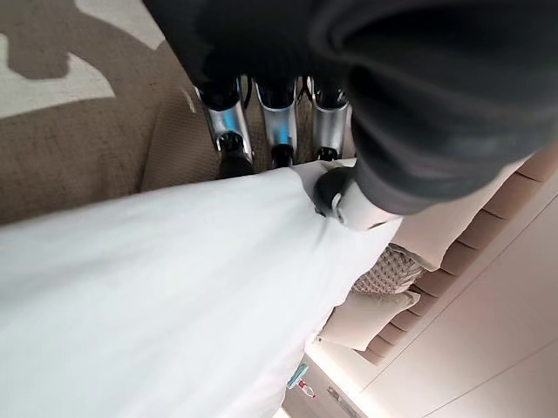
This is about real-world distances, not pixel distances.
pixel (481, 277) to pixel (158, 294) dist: 126.7 cm
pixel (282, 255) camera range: 14.2 cm
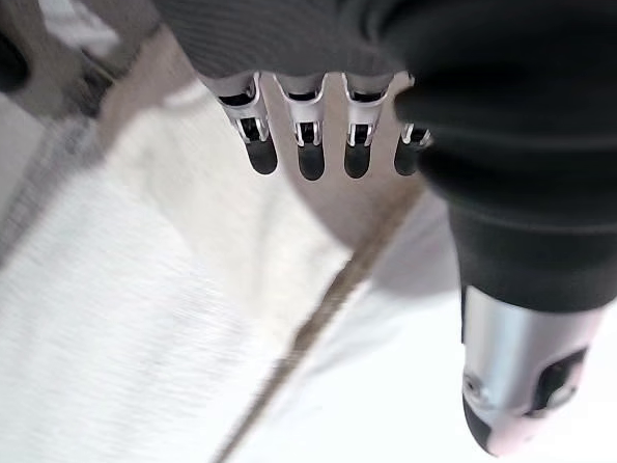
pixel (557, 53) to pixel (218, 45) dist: 7.4 cm
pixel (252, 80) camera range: 12.9 cm
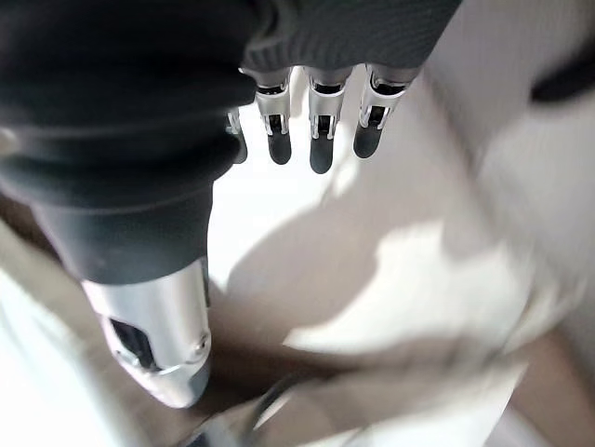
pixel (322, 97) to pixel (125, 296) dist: 13.3 cm
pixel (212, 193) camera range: 8.5 cm
